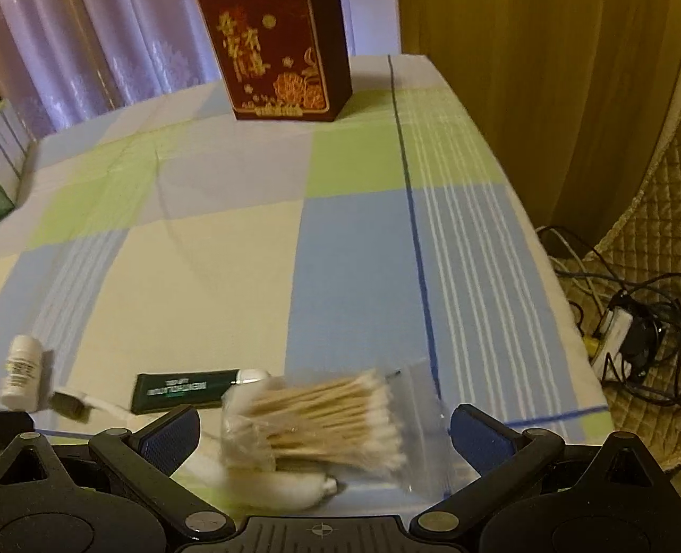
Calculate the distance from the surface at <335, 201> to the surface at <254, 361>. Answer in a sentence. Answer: The surface at <335, 201> and the surface at <254, 361> are 5.1 inches apart.
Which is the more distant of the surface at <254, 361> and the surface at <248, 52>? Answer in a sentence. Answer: Of the surface at <254, 361> and the surface at <248, 52>, the one with the larger depth is the surface at <248, 52>.
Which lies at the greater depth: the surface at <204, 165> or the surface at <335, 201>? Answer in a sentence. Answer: Comparing the surface at <335, 201> and the surface at <204, 165>, the more distant object is the surface at <204, 165>.
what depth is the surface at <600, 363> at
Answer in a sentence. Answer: The surface at <600, 363> lies at roughly 17.1 inches from the camera.
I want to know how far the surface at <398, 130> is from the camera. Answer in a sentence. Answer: The depth of the surface at <398, 130> is 13.0 inches.
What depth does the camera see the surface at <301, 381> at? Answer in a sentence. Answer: The range from the camera to the surface at <301, 381> is 7.5 inches.
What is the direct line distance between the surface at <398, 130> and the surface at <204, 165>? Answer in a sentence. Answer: A string stretched from the surface at <398, 130> to the surface at <204, 165> would measure 6.7 inches.
